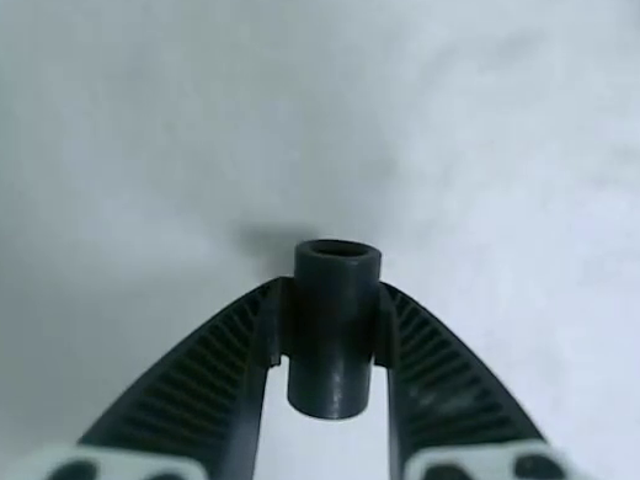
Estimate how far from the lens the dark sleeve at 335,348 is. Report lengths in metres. 0.122
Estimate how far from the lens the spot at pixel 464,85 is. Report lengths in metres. 0.121
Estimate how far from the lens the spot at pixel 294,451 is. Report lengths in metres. 0.155
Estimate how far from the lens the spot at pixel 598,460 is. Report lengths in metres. 0.149
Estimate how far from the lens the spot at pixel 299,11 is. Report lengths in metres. 0.119
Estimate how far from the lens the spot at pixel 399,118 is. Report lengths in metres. 0.124
